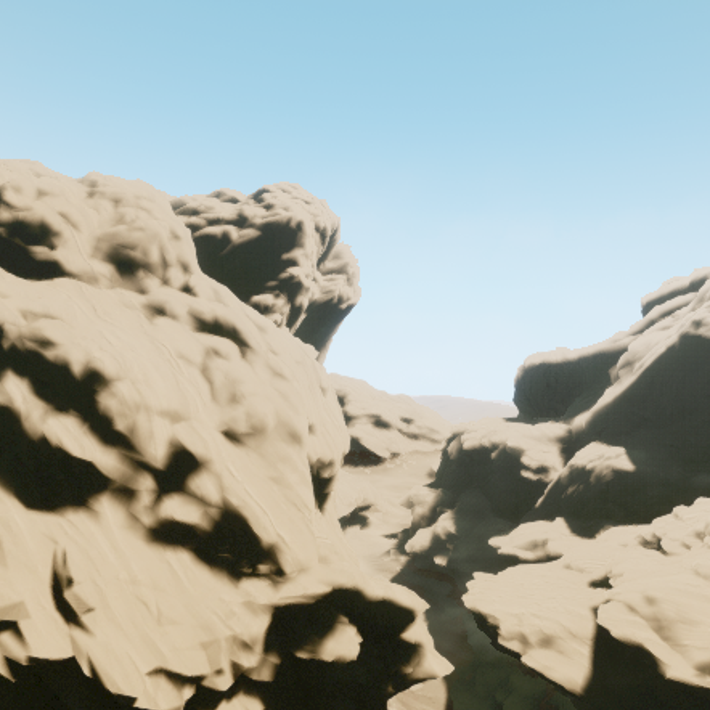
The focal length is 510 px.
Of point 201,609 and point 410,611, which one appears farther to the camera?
point 410,611

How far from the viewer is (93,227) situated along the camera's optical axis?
3582cm

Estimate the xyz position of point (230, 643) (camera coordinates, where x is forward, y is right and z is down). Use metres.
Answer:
(21.00, -5.02, 11.86)

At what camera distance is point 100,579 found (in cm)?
2072

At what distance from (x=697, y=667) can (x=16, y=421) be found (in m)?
36.8

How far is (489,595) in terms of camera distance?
35881 millimetres

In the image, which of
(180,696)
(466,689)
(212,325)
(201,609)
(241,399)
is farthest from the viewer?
(466,689)

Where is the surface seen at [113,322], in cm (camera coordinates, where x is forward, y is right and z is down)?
(3082, -1358, -174)

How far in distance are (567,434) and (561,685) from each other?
4471 centimetres

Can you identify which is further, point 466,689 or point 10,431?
point 466,689

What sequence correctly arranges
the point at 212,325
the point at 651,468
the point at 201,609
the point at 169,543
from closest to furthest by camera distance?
the point at 201,609 < the point at 169,543 < the point at 212,325 < the point at 651,468

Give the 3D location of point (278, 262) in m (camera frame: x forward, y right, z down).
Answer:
(52.82, -7.36, -9.03)

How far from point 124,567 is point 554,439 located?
197 feet

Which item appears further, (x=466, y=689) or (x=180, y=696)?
(x=466, y=689)

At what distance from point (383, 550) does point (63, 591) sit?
59.1m

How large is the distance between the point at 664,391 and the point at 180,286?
56.2 meters

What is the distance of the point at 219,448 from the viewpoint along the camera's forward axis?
27.0 meters

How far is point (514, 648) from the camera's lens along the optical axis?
31303 mm

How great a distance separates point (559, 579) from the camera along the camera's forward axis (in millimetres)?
39444

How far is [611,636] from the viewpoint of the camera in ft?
102

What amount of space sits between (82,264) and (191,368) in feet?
33.7

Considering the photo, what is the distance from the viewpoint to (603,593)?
3268 centimetres

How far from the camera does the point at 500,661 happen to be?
49.0m
